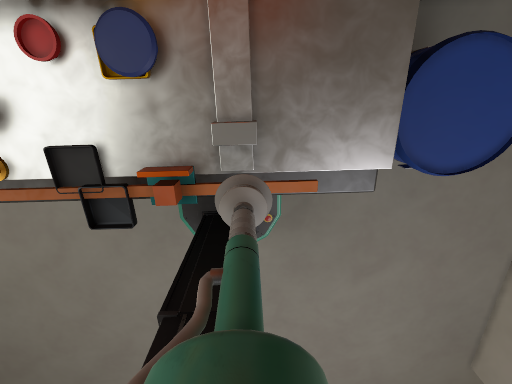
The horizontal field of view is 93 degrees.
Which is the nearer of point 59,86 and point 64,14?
point 64,14

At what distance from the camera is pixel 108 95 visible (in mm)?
555

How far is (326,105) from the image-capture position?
0.56 m

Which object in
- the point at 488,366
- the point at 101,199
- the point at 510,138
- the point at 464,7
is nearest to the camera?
the point at 101,199

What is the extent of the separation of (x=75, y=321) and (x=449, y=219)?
2771mm

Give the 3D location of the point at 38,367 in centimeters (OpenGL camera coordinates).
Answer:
(-181.3, -146.3, -203.3)

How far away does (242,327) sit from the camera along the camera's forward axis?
0.262ft

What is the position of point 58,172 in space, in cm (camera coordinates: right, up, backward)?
(-49.6, 4.9, -61.2)

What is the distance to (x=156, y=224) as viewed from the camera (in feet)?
5.20

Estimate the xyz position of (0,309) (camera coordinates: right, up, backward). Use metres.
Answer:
(-1.905, -0.876, -1.818)

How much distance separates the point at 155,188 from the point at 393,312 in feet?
6.67

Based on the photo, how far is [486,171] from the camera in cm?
147.3

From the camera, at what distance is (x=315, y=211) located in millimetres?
1558

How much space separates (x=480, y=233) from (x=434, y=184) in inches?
20.55

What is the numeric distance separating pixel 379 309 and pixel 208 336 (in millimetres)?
2186

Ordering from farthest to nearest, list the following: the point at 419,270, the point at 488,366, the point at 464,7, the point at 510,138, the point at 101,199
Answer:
the point at 488,366, the point at 419,270, the point at 464,7, the point at 510,138, the point at 101,199

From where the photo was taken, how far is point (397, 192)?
59.71 inches

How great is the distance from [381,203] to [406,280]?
2.175 ft

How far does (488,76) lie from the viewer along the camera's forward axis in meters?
0.77

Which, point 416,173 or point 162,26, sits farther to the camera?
point 416,173

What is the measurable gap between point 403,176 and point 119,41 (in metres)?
1.55

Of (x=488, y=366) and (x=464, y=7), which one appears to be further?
(x=488, y=366)

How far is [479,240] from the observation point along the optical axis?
163.8 centimetres
